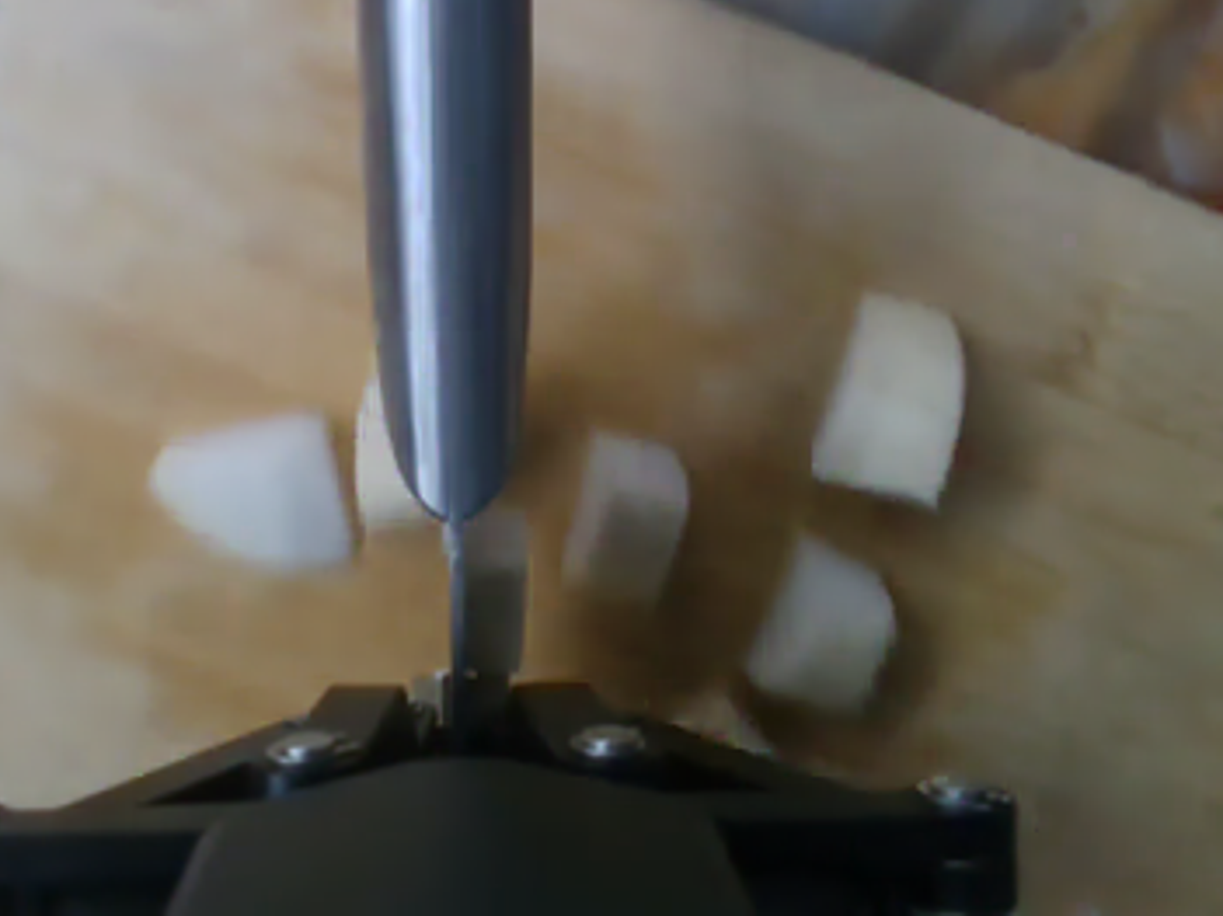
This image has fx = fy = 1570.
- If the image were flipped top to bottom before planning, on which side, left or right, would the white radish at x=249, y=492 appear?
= left
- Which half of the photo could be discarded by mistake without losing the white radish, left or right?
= right
